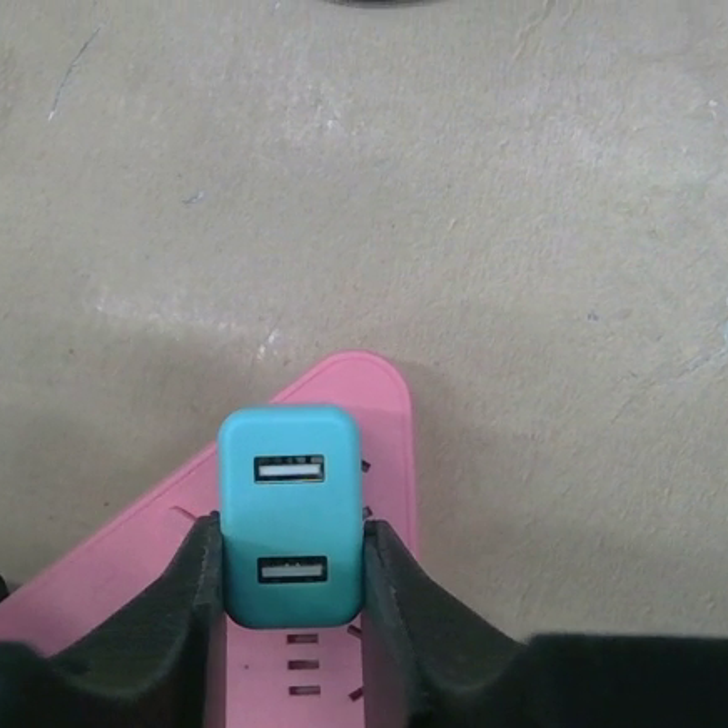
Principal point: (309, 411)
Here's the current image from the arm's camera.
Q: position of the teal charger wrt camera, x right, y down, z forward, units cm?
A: (-0.4, 0.6, 12.8)
